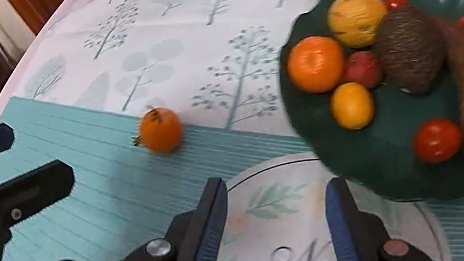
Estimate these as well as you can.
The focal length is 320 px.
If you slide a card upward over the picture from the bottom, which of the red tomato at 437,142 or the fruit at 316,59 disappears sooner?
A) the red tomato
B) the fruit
A) the red tomato
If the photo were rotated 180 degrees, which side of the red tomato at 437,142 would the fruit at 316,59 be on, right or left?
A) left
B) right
B) right
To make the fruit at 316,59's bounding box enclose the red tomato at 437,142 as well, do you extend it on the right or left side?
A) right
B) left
A) right
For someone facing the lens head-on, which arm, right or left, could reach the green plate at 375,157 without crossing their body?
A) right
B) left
B) left
